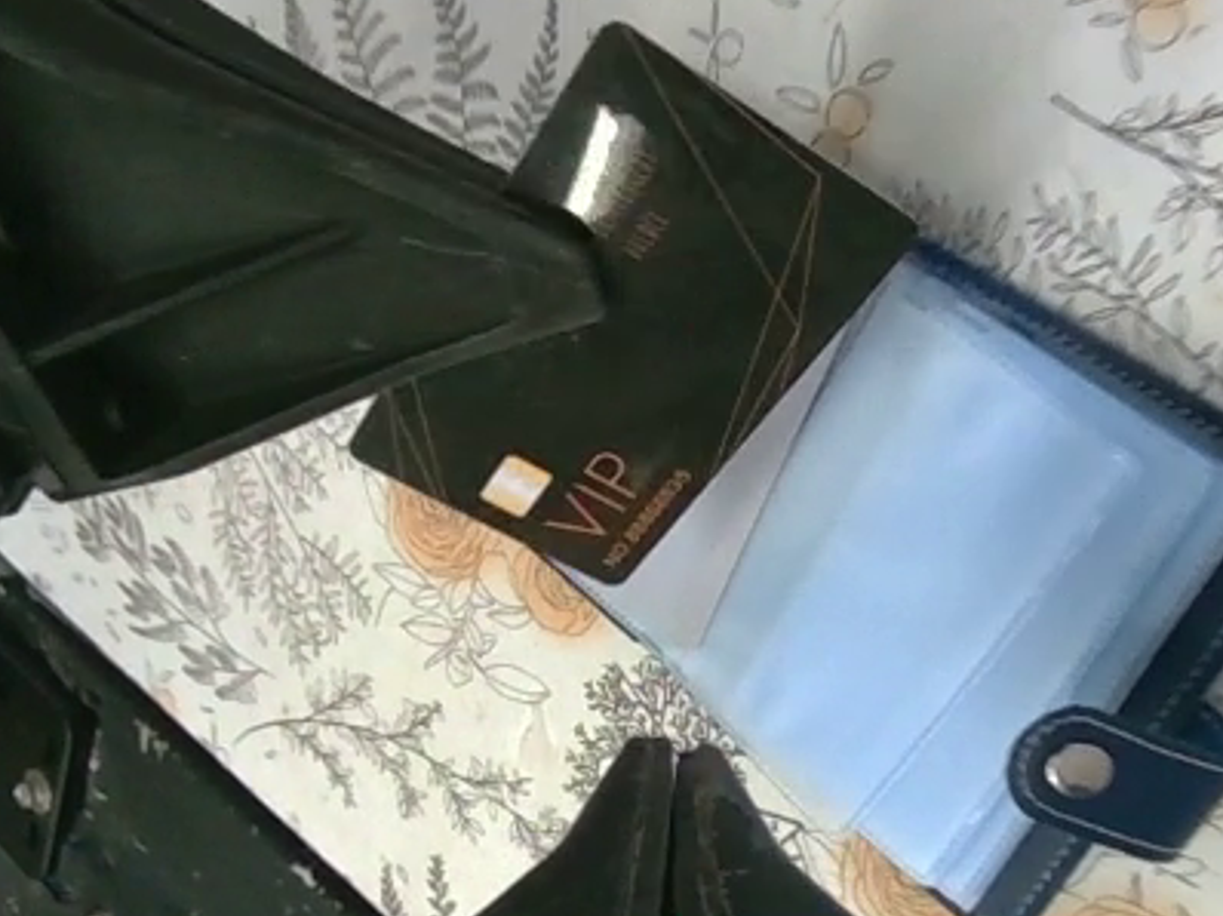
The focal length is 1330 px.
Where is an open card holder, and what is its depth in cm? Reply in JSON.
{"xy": [1027, 594], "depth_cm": 23.5}
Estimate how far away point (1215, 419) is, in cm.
22.0
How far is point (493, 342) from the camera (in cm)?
19.9
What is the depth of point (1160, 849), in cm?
21.6
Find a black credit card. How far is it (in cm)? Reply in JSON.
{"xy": [689, 318], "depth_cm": 20.4}
